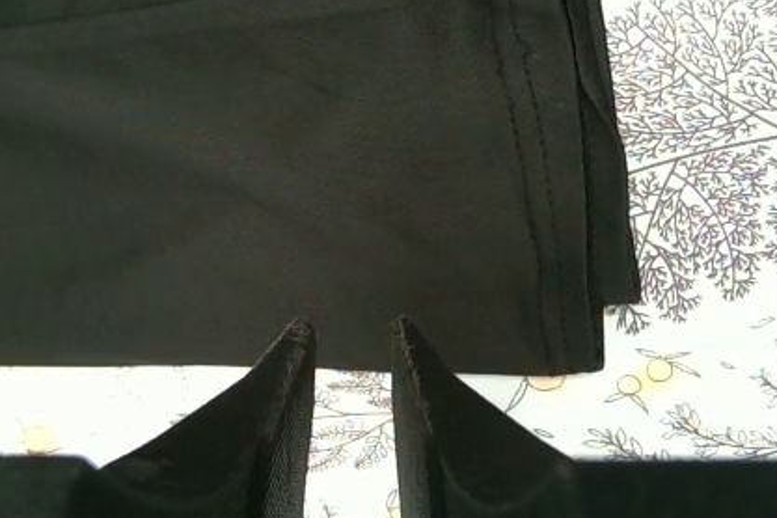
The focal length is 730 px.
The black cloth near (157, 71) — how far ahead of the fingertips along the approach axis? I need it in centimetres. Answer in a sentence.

The black cloth near (157, 71) is 9.7 centimeters ahead.

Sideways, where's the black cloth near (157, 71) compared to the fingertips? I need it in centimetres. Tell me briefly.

5.9 centimeters left, approximately.

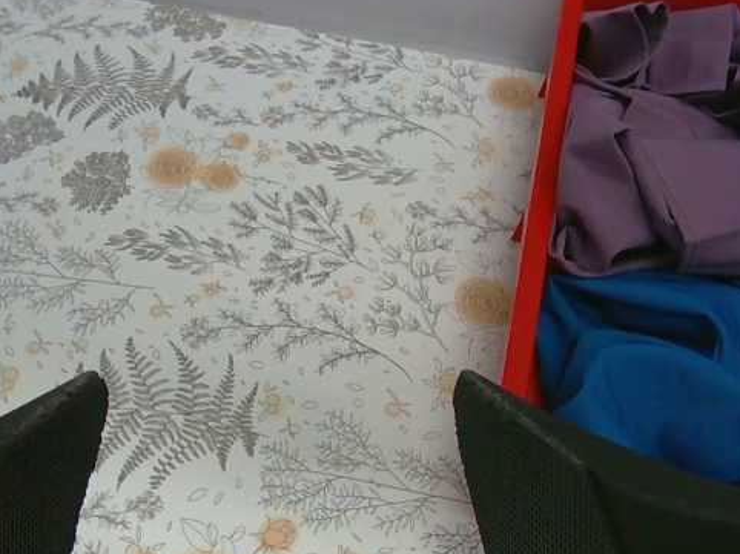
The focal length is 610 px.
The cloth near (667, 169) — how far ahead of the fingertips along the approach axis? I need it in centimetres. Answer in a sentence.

The cloth near (667, 169) is 19.6 centimeters ahead.

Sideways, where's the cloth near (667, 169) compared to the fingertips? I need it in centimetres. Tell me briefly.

21.8 centimeters right, approximately.

